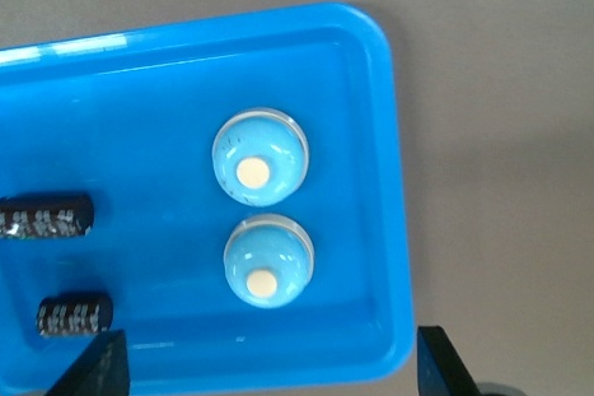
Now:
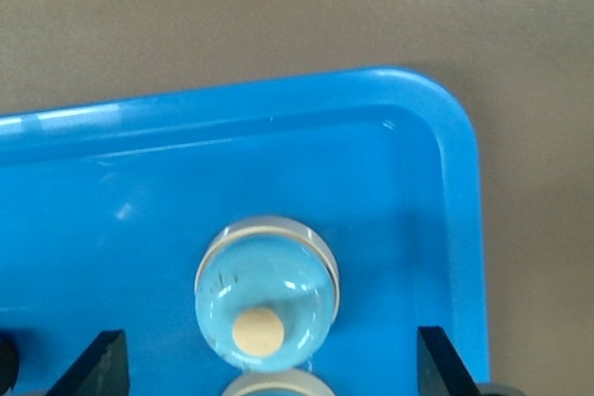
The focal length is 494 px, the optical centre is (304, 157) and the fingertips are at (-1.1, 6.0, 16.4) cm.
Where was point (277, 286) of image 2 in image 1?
[266, 147]
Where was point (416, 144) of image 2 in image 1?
[355, 56]
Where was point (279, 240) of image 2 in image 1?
[267, 120]
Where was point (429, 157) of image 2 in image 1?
[362, 64]
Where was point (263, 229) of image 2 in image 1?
[257, 113]
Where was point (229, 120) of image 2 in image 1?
[232, 37]
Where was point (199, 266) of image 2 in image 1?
[215, 139]
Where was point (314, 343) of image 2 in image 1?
[290, 185]
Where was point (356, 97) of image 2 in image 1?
[314, 23]
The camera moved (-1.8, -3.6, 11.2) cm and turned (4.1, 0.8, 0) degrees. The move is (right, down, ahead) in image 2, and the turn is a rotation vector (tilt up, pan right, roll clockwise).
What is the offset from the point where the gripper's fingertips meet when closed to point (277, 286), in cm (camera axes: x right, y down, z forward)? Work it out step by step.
In image 1: (266, 147)
Lens distortion: small
Corrected for the turn = (266, 147) rotated by (-4.1, -0.8, 0) degrees = (259, 182)
Disparity in y = 182 - 286 = -104 px
Pixels from centre = 182 - 157 = 25 px
Depth = (focal length × move down - pixels from centre × move ahead) / disparity = (494 × (-3.6) - 25 × 11.2) / (-104) = (-1778.4 - 280) / (-104) = -2058.4 / (-104) = 19.8 cm
Right of the camera = (x - centre x) × depth / focal length = (277 - 304) × 19.8 / 494 = -1.1 cm
Down from the camera = (y - centre y) × depth / focal length = (286 - 157) × 19.8 / 494 = 5.2 cm
Offset = (right, down, depth) - fingertips = (-1.1, 5.2, 19.8) - (-1.1, 6.0, 16.4) = (0.0, -0.8, 3.4) cm
Between the fingers? no
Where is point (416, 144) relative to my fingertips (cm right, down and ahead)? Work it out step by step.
In image 1: (355, 56)
Lens distortion: small
Corrected for the turn = (355, 56) rotated by (-4.1, -0.8, 0) degrees = (347, 92)
Disparity in x = 347 - 416 = -69 px
Pixels from centre = 347 - 304 = 43 px
Depth = (focal length × move right - pixels from centre × move ahead) / disparity = (494 × (-1.8) - 43 × 11.2) / (-69) = (-889.2 - 481.6) / (-69) = -1370.8 / (-69) = 19.9 cm
Right of the camera = (x - centre x) × depth / focal length = (416 - 304) × 19.9 / 494 = 4.5 cm
Down from the camera = (y - centre y) × depth / focal length = (144 - 157) × 19.9 / 494 = -0.5 cm
Offset = (right, down, depth) - fingertips = (4.5, -0.5, 19.9) - (-1.1, 6.0, 16.4) = (5.6, -6.5, 3.5) cm
Between the fingers? no
